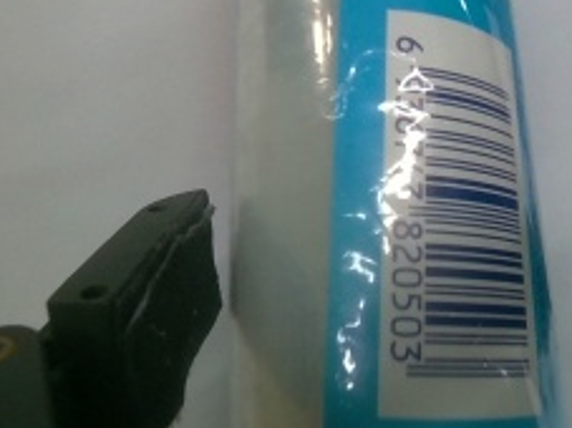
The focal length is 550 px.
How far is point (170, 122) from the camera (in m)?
0.132
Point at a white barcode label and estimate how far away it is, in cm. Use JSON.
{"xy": [454, 308], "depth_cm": 8.6}
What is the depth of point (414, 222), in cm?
8.1
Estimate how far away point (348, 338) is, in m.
0.076
